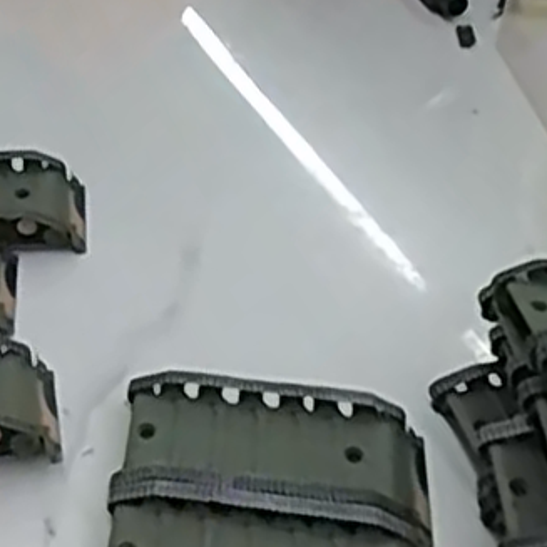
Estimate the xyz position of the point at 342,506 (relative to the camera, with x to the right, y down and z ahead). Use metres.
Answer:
(0.019, 0.068, 0.328)

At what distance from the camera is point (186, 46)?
2.192 feet

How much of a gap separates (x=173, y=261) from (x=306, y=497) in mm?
123

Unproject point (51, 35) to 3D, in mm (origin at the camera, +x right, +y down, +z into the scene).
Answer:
(-143, -153, 665)

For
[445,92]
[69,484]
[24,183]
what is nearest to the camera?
[69,484]

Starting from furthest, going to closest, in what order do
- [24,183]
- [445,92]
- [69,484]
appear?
[445,92]
[24,183]
[69,484]

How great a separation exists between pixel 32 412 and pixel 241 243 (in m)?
0.119

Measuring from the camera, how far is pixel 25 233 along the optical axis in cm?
40.8

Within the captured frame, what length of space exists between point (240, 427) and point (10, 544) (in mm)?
81

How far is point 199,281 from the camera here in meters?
0.410

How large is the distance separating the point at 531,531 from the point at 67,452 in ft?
0.464

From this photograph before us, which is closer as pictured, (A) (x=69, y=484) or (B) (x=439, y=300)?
(A) (x=69, y=484)

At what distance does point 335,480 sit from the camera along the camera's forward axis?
0.341 m

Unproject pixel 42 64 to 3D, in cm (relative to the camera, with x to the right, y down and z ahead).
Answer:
(-14.9, -13.5, 67.0)

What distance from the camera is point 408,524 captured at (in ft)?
1.099

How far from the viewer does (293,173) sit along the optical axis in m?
0.447

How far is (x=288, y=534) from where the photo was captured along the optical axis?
326 millimetres

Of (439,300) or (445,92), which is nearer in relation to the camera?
(439,300)

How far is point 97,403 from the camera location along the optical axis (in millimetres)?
367

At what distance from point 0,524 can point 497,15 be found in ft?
1.293

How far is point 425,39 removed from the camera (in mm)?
580

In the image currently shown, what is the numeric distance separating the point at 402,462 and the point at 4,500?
126mm

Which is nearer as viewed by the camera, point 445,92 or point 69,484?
point 69,484
